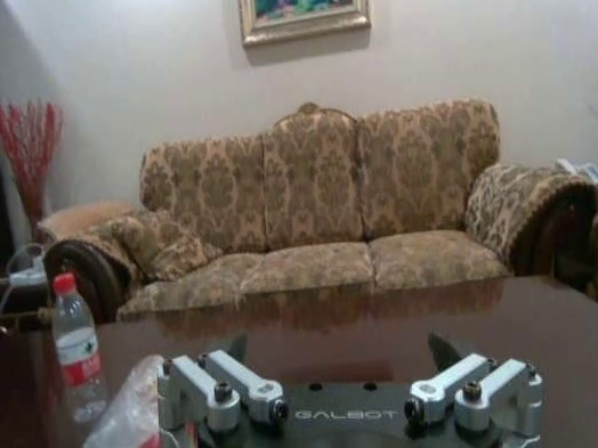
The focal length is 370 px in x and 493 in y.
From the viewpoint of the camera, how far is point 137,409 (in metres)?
0.458

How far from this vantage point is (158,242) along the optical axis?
1834 mm

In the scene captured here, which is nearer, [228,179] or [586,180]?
[586,180]

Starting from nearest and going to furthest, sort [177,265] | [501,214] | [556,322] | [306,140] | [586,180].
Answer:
1. [556,322]
2. [586,180]
3. [501,214]
4. [177,265]
5. [306,140]

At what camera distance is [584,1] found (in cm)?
207.9

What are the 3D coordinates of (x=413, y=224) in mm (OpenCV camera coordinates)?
(613, 0, 1956)

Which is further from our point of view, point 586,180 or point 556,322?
point 586,180

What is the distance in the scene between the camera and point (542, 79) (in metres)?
2.161

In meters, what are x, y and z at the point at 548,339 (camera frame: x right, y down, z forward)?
(0.492, 0.171, 0.707)

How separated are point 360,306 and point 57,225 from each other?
6.120 feet

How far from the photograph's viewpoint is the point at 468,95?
2.218m

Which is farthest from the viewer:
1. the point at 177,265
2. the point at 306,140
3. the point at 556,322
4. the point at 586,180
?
the point at 306,140

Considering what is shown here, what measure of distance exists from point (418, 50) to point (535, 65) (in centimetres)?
70.5

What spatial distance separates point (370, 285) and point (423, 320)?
0.575 m

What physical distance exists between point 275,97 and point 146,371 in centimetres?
203.1

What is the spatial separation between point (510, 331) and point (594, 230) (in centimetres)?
77.3

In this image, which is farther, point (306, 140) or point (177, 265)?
point (306, 140)

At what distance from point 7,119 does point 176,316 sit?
6.698 feet

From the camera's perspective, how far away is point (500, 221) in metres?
1.503

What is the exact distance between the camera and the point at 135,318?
1.594m

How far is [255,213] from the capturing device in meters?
2.121

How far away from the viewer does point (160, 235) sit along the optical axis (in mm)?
1859

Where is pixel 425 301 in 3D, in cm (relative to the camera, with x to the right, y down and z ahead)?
(34.0, 15.7, 98.5)
